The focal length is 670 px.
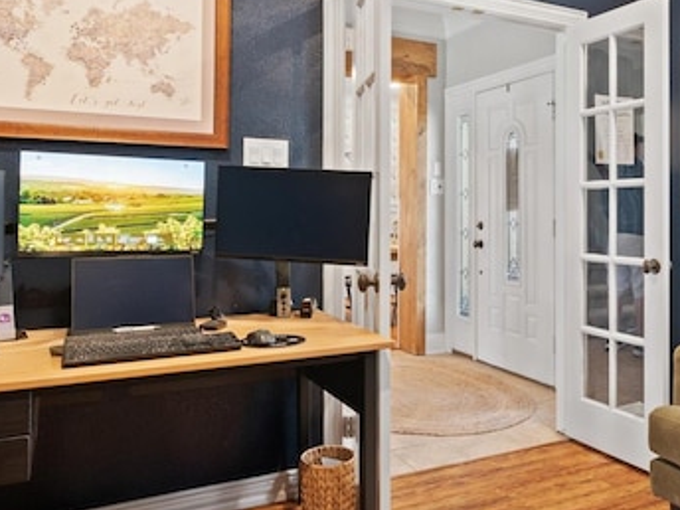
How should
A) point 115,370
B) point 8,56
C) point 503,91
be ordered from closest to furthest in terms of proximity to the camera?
point 115,370, point 8,56, point 503,91

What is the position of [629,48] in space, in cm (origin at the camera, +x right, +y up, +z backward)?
(135, 96, -290)

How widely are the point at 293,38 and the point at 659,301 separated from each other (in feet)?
6.27

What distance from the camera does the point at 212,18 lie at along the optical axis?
2.58m

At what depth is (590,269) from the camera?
3181mm

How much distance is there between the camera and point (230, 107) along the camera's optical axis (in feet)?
8.72

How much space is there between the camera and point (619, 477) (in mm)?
2818

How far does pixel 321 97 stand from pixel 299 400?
4.06ft

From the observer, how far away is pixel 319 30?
2744 millimetres

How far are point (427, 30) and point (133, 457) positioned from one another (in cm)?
394

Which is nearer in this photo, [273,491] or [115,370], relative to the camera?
[115,370]

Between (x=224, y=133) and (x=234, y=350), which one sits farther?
(x=224, y=133)

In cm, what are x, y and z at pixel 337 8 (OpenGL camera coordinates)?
(0, 102, -274)

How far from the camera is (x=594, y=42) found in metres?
3.10

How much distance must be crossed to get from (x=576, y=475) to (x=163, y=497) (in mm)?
1700

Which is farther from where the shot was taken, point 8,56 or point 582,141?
point 582,141

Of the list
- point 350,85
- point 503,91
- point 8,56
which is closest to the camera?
point 8,56

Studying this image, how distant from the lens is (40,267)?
2468mm

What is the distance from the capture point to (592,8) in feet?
10.8

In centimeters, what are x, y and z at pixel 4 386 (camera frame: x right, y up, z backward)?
(-78, -31, -172)

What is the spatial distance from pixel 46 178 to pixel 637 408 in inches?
102

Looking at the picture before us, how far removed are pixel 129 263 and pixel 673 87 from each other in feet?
8.80

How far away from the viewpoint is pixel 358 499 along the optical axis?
2375 mm
